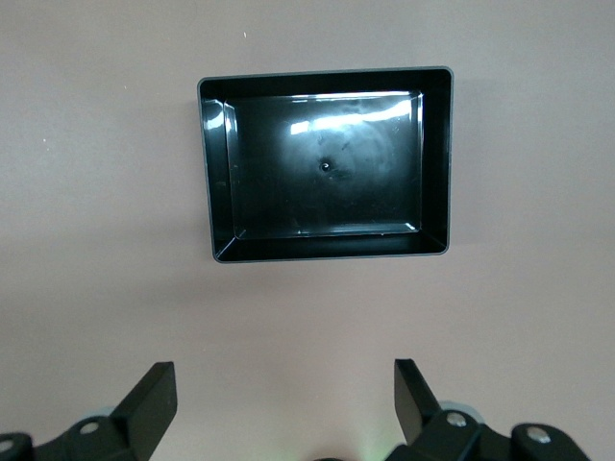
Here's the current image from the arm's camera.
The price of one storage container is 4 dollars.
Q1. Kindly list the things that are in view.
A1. Black tray, two gripper fingers, pale surface

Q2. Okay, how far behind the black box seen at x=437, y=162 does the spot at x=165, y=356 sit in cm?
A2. 13.2

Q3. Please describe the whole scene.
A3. A glossy black rectangular tray lies empty on a plain, pale surface, with bright light reflected on its inside. Two dark gripper fingers with metal fasteners reach in from the lower left and lower right. A faint greenish glow is visible on the surface near the bottom edge.

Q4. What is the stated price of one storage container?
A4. 4 dollars

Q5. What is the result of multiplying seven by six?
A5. Forty-two

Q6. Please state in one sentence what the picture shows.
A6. The picture shows an empty black rectangular tray on a plain, light-coloured surface, with two dark gripper fingers at the bottom edge.

